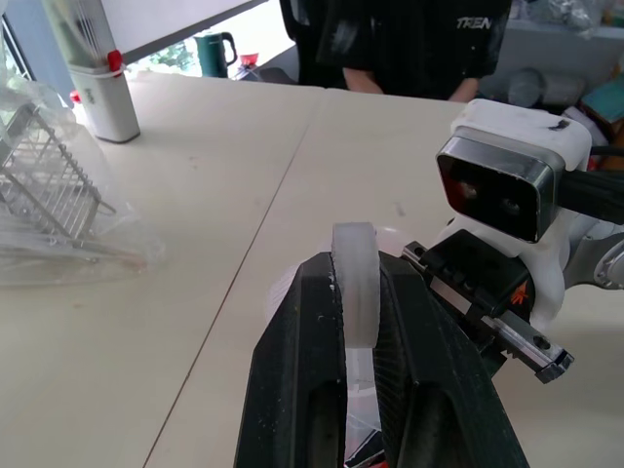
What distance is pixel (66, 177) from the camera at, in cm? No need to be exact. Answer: 33 cm
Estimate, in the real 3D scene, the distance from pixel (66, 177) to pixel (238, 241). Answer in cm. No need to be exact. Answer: 16 cm
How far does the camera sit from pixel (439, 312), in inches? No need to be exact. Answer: 3 in
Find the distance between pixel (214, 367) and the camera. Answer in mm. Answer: 296 mm
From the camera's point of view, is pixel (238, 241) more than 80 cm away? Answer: no
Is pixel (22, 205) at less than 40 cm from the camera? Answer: yes
